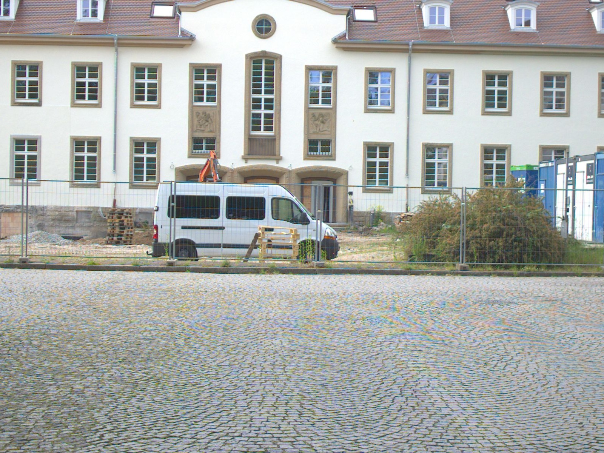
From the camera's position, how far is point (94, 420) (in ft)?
29.6

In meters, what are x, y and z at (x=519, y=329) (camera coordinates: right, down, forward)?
(2.71, 1.28, 16.15)

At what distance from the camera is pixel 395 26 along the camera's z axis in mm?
65500

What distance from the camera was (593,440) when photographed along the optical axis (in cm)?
863

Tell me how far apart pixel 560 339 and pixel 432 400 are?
5.55 metres

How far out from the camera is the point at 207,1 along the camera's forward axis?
212 feet

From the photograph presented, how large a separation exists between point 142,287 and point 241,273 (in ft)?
14.5

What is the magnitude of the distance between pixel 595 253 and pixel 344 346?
68.0 ft

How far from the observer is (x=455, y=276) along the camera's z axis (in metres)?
26.4

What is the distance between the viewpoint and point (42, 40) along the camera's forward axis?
64.6 meters

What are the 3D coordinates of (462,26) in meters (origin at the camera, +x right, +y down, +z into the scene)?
(8.15, -10.11, 65.70)

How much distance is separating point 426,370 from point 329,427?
10.7ft

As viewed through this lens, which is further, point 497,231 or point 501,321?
point 497,231

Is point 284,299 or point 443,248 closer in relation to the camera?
point 284,299

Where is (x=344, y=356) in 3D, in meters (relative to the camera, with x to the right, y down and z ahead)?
(0.41, 1.26, 12.64)

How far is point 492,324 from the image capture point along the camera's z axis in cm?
1655

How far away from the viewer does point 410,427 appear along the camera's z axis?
29.1 feet

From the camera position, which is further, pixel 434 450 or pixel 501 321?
pixel 501 321

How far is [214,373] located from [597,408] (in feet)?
10.9

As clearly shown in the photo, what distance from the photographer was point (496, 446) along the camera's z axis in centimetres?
824

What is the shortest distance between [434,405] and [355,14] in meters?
56.5

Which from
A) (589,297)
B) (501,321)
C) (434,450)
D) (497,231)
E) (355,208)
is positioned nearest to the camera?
(434,450)

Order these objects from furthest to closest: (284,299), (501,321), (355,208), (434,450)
1. (355,208)
2. (284,299)
3. (501,321)
4. (434,450)
